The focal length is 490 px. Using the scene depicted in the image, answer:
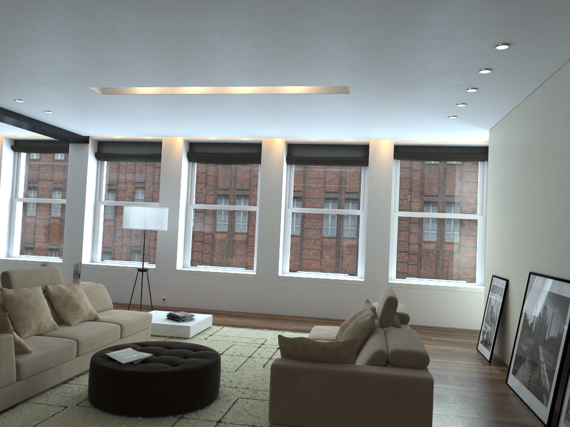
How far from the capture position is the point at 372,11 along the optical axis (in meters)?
3.47

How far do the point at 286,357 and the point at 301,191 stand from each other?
5.71 metres

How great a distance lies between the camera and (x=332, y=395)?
304 cm

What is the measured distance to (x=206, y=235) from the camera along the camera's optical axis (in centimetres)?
902

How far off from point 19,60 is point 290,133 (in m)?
4.05

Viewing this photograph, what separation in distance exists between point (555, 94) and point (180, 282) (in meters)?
6.46

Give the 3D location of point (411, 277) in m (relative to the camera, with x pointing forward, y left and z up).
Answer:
(8.38, -2.14, -1.09)

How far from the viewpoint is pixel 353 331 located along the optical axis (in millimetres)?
3886

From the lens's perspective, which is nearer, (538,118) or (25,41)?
(25,41)

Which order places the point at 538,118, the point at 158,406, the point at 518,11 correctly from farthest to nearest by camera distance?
1. the point at 538,118
2. the point at 158,406
3. the point at 518,11

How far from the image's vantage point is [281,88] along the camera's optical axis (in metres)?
5.63

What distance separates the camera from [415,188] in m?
8.46

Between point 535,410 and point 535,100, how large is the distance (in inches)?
118

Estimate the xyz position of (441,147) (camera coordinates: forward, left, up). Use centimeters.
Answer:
(834, -265, 111)

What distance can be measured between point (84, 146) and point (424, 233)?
634 centimetres

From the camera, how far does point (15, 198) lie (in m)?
9.71

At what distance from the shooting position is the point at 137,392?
3.59 meters

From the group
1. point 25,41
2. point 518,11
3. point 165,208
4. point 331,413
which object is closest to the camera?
point 331,413

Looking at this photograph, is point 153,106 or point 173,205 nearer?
point 153,106

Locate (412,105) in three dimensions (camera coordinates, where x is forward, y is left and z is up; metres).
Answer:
(5.89, -1.52, 1.29)

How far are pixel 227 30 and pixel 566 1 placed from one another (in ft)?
7.83

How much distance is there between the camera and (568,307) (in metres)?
3.90
